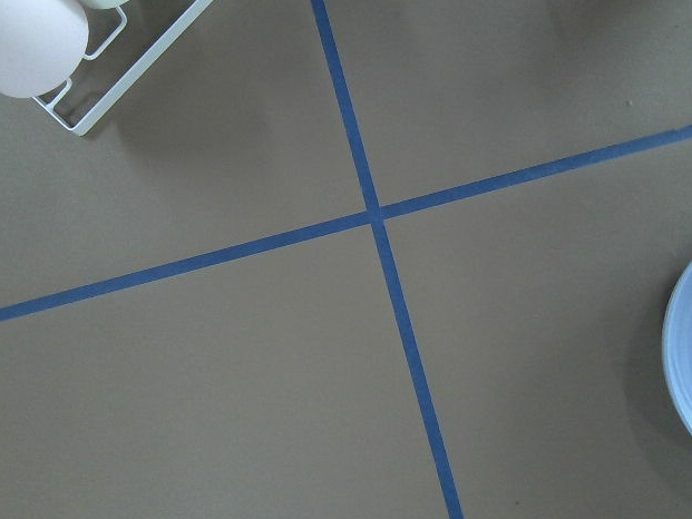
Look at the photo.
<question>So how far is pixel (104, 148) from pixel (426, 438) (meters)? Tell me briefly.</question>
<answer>0.324 metres</answer>
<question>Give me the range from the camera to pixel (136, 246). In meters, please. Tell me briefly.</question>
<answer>I'd estimate 0.391 metres.</answer>
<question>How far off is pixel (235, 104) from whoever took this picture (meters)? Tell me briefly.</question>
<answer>Looks like 0.395 metres.</answer>
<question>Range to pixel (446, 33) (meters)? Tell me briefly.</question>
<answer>0.391 metres from the camera.</answer>
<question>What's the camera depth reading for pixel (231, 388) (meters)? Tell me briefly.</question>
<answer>The depth is 0.381 metres.</answer>
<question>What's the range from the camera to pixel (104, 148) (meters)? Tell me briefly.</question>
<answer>The depth is 0.397 metres.</answer>
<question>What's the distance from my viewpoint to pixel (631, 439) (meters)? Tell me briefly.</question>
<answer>Depth: 0.367 metres.</answer>
